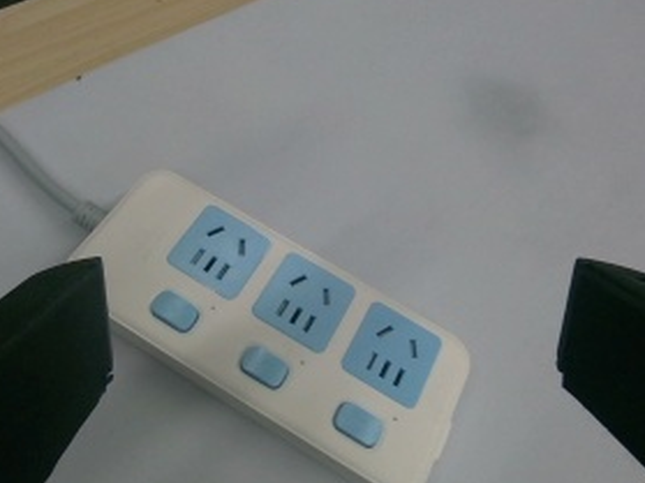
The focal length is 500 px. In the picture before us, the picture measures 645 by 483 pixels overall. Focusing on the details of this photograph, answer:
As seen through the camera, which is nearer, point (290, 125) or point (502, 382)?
point (502, 382)

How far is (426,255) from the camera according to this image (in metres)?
0.27

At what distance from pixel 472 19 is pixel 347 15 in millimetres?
91

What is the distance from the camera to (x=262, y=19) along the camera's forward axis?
0.32 m

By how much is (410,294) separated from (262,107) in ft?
0.44

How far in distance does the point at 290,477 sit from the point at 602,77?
331 millimetres

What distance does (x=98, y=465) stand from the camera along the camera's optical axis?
0.19 m

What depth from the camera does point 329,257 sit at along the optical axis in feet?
0.84

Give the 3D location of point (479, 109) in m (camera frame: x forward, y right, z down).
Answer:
(0.321, 0.098, -0.082)

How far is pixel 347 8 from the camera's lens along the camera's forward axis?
0.34 metres

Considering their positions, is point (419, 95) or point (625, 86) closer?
point (419, 95)

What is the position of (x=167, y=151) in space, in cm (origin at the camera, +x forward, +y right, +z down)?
(26.3, -8.3, -4.8)

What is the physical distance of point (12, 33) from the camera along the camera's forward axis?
0.985 ft

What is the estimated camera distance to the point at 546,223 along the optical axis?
0.29 meters

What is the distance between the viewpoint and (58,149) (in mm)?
250

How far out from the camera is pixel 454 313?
10.06 inches

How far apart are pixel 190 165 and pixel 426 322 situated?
143 mm

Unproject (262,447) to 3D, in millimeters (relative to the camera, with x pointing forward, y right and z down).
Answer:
(209, -25, 87)

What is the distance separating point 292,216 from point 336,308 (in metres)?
0.07

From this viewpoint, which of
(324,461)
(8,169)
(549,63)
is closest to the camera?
(324,461)

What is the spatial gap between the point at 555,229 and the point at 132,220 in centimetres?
22.7

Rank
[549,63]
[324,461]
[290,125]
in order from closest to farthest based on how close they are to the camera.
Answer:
1. [324,461]
2. [290,125]
3. [549,63]

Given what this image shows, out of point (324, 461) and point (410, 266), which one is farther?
point (410, 266)
